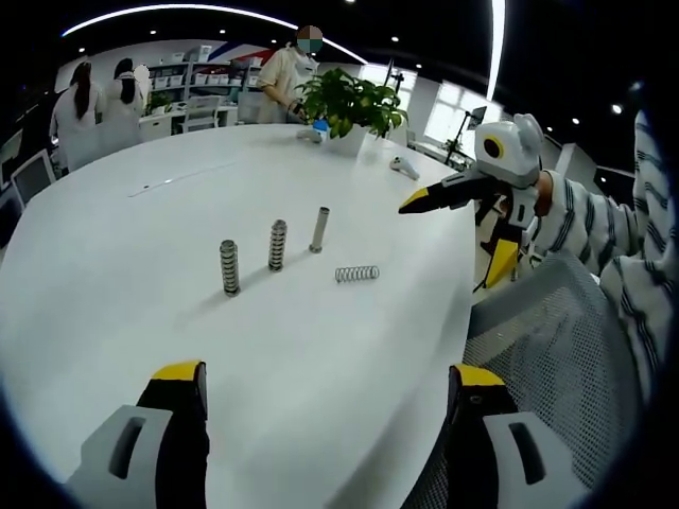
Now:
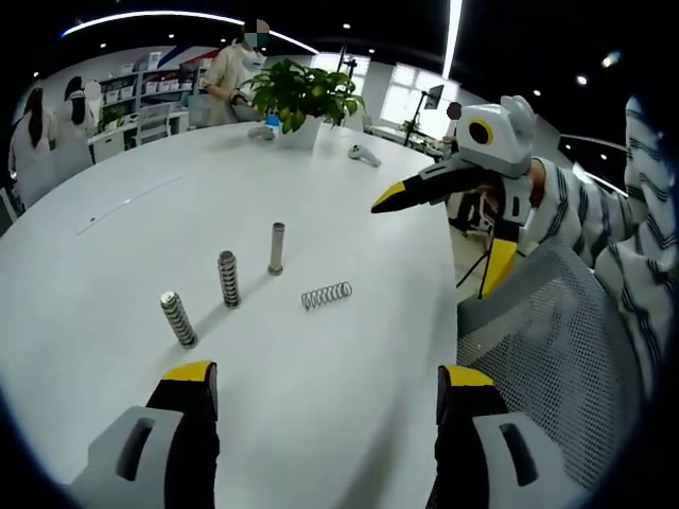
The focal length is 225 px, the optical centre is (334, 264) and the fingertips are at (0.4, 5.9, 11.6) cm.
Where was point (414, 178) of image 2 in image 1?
[436, 185]
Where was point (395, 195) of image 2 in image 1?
[419, 199]
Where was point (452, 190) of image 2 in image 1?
[469, 197]
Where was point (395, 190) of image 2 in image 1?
[419, 194]
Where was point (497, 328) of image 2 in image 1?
[506, 330]
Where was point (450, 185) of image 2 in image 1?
[468, 193]
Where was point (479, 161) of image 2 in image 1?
[492, 173]
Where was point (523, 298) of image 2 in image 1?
[533, 303]
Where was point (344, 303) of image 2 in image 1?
[371, 284]
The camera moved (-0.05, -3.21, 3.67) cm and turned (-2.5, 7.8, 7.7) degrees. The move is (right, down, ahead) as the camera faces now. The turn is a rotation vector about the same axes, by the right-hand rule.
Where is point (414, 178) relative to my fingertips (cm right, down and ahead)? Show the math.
In image 1: (436, 185)
Lens distortion: too large to triangulate
Estimated depth ≈ 23.0 cm
Right of the camera ≈ 9.1 cm
Down from the camera ≈ -9.7 cm
Offset = (right, down, depth) - fingertips = (9.1, -9.7, 23.0) - (0.4, 5.9, 11.6) = (8.7, -15.6, 11.4) cm
Would closing now pinch that exact spot? no
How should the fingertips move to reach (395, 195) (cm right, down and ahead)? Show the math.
In image 1: (419, 199)
Lens distortion: too large to triangulate
Estimated depth ≈ 23.2 cm
Right of the camera ≈ 6.7 cm
Down from the camera ≈ -7.5 cm
Offset = (right, down, depth) - fingertips = (6.7, -7.5, 23.2) - (0.4, 5.9, 11.6) = (6.3, -13.4, 11.6) cm
Would closing now pinch that exact spot? no
